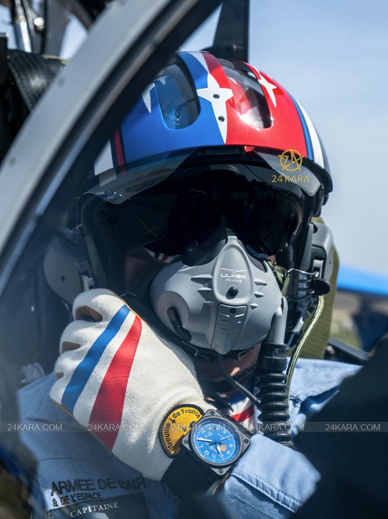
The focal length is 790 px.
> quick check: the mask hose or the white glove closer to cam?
the white glove
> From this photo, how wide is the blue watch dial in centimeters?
3.6 centimeters
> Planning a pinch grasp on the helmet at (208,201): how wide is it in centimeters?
23.0 centimeters
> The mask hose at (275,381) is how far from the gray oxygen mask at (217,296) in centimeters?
10.4 centimeters
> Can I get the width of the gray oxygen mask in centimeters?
10.4 centimeters
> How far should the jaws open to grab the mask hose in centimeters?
2.4 centimeters
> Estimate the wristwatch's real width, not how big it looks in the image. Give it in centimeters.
4.1 centimeters
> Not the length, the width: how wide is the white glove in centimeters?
9.2 centimeters
